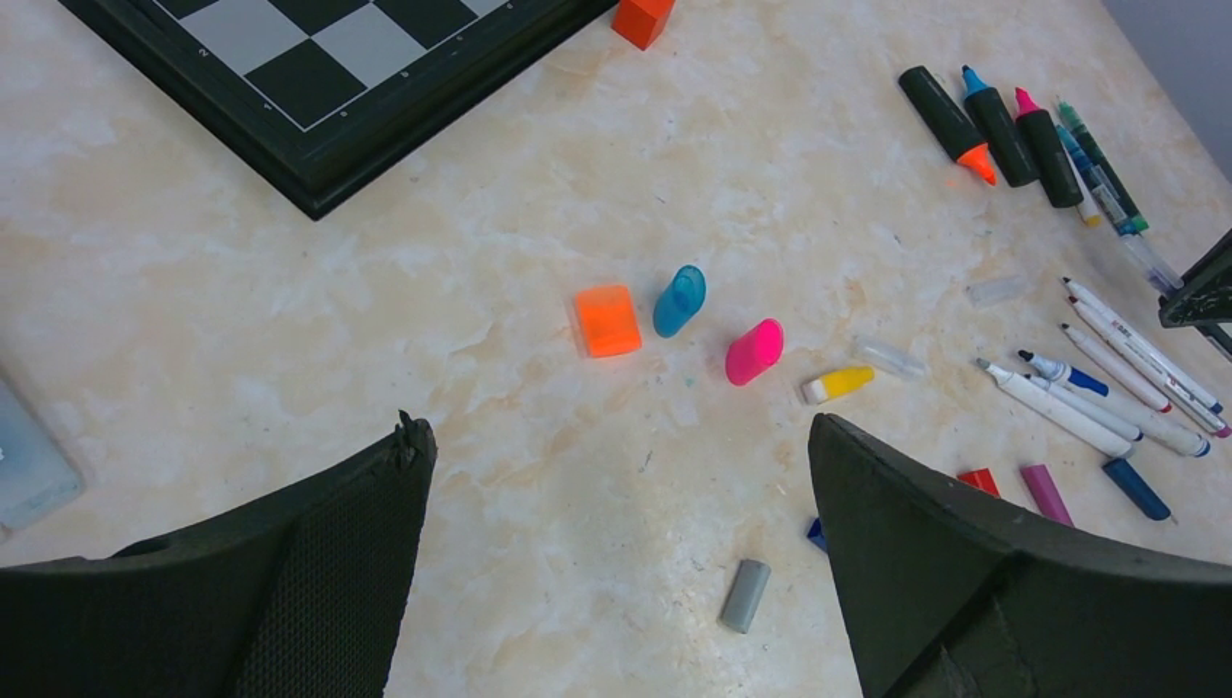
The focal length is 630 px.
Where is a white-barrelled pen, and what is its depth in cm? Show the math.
Position in the image: (1062, 415)
Opposite edges: (977, 362), (1127, 454)
Apparent size = √((1127 − 977)² + (454 − 362)²) = 176 px
True size ≈ 10.8 cm
Distance = focal length × true size ÷ apparent size = 630 × 10.8 ÷ 176 = 38.7 cm
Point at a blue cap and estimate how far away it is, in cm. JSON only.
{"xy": [972, 80], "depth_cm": 45.4}
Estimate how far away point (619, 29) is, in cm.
38.2
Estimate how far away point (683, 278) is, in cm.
29.7
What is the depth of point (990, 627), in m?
0.075
